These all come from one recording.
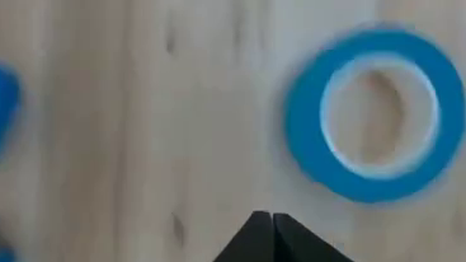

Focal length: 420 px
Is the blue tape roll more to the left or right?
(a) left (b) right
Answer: (b)
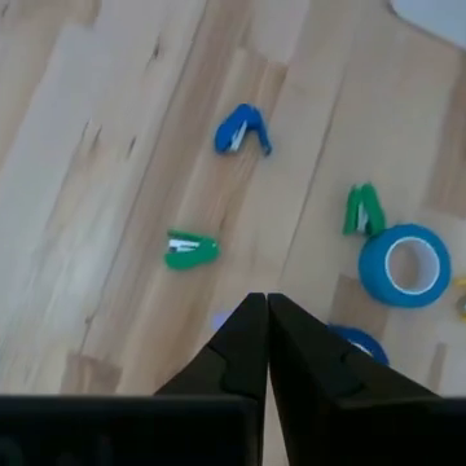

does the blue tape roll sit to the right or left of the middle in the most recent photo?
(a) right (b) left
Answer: (a)
